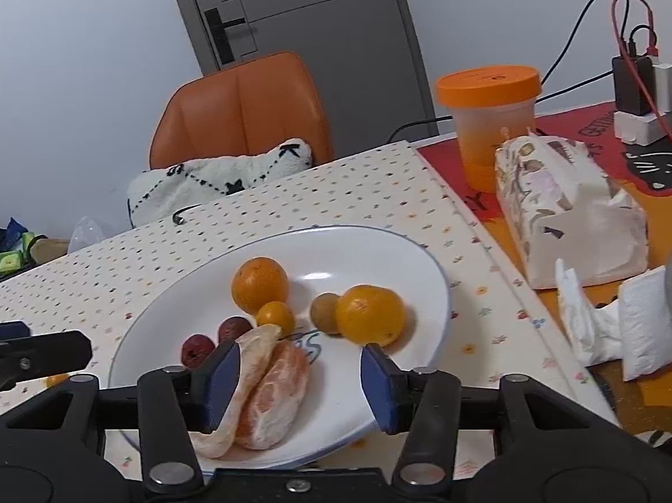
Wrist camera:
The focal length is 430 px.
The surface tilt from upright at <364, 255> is 44 deg.
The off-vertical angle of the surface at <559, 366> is 90 deg.
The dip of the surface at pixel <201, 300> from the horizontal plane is 44 deg.
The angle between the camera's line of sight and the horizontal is 28 deg.
